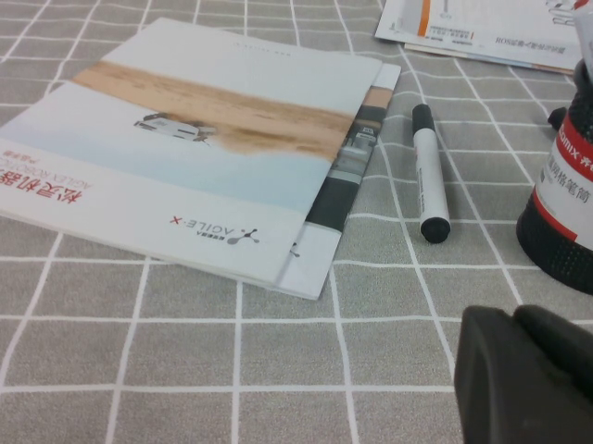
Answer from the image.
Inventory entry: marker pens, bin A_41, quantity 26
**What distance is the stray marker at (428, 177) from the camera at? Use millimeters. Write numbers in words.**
Three hundred thirty-three millimetres

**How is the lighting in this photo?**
Fairly even and soft

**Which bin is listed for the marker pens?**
A_41

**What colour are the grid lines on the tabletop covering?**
White

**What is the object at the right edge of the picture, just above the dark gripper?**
It is a round container with a black base and a red and white label.

